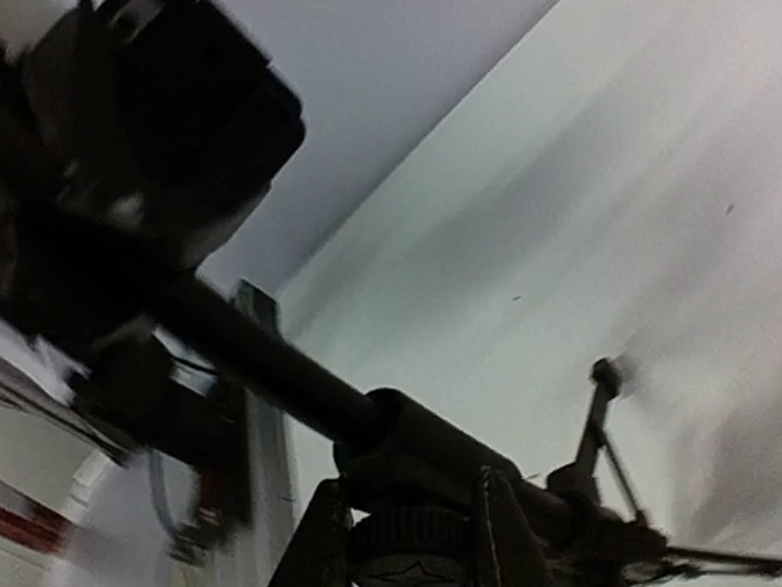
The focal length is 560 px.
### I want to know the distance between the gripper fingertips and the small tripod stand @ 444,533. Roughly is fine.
~0.01 meters.

